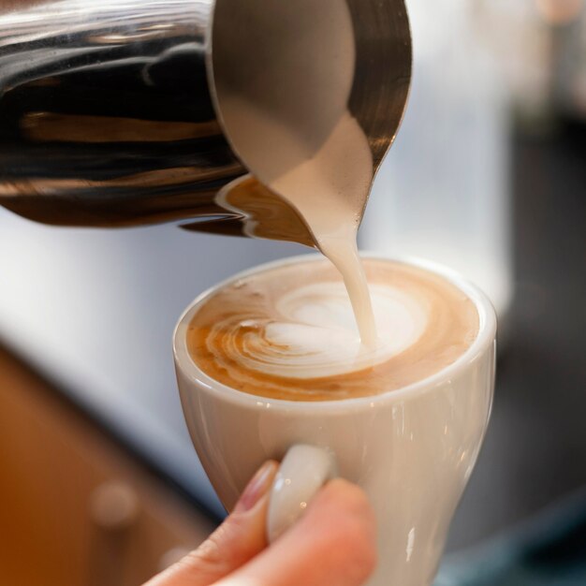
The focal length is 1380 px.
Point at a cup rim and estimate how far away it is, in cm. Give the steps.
Pixel: (356, 401)
Opposite edges: (173, 356), (496, 325)
Span in the image = √((496 - 173)² + (356 - 325)²) = 324 px
Real span ≈ 8.9 cm
Distance from the camera = focal length × real span / span in the image = 1380 × 8.9 / 324 = 37.9 cm
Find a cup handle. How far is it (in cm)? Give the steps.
Pixel: (297, 486)
Opposite edges: (267, 536), (320, 447)
Span in the image = √((320 - 267)² + (536 - 447)²) = 104 px
Real span ≈ 2.6 cm
Distance from the camera = focal length × real span / span in the image = 1380 × 2.6 / 104 = 34.5 cm
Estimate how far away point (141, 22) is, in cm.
33.8
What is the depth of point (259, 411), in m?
0.36
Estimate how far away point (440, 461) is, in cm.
37.0
